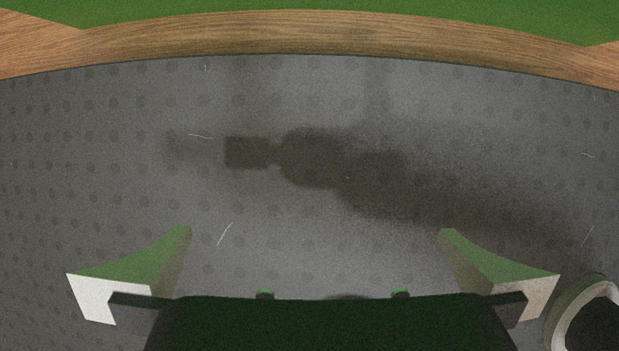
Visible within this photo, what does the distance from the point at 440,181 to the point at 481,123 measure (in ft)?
0.172

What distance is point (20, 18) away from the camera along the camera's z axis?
3.295 feet

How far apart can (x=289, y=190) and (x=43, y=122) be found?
0.733 feet

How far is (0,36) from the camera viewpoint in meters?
1.019

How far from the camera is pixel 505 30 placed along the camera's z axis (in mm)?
970

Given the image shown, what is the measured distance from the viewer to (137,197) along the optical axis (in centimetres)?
24.4

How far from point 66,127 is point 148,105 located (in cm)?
8.5

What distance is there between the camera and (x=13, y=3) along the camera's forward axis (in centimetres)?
61.8

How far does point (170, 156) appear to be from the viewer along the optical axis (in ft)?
0.779

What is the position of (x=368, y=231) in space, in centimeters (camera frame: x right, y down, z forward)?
(4.2, 4.0, 24.2)

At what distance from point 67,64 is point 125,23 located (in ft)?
0.967

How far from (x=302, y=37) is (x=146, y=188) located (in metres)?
0.883

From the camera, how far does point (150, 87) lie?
229mm

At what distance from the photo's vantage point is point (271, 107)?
229 mm

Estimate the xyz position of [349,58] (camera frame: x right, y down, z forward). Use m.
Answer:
(0.027, -0.078, 0.221)

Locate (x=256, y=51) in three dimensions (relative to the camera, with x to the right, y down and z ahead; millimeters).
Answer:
(-163, -385, 1017)

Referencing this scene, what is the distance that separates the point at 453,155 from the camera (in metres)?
0.230
